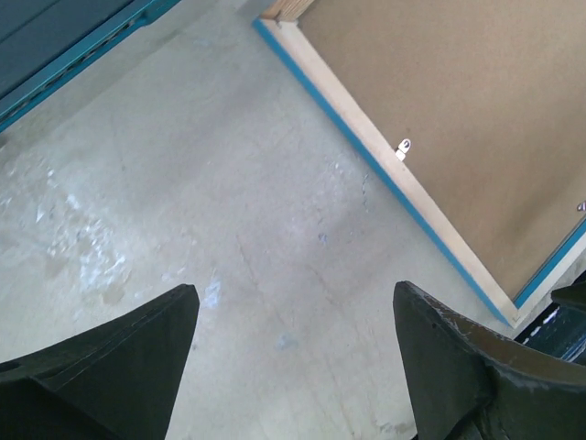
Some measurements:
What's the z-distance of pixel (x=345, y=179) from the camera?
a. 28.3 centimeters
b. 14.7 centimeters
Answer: a
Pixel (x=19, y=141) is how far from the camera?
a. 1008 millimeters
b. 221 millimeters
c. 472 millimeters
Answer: b
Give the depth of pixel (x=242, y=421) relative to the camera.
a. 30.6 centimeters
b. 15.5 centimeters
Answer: a
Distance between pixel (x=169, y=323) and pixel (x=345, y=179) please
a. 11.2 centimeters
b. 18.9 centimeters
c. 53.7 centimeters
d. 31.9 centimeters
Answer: b
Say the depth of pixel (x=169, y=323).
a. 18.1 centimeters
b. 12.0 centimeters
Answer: b
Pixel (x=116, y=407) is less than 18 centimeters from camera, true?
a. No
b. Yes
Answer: b
